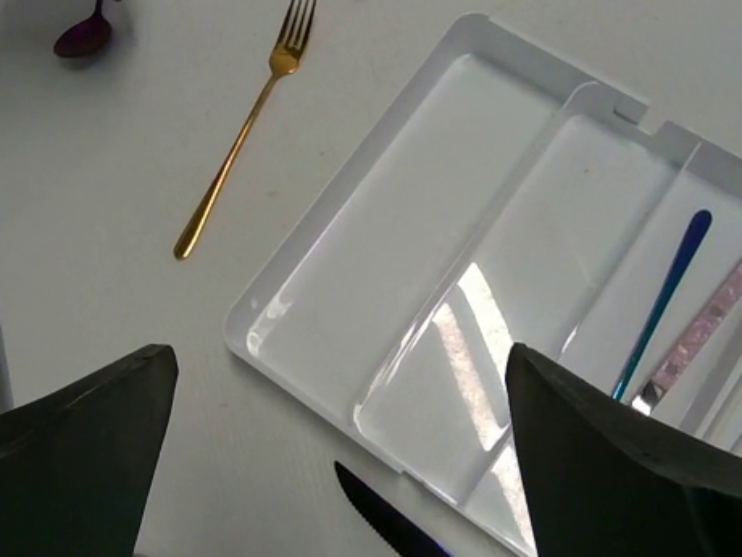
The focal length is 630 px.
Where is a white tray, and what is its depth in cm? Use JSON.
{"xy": [512, 209], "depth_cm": 41.2}
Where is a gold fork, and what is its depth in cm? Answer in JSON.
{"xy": [286, 57], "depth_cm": 46.2}
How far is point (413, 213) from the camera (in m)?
0.417
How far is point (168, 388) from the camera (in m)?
0.148
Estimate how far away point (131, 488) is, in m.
0.124
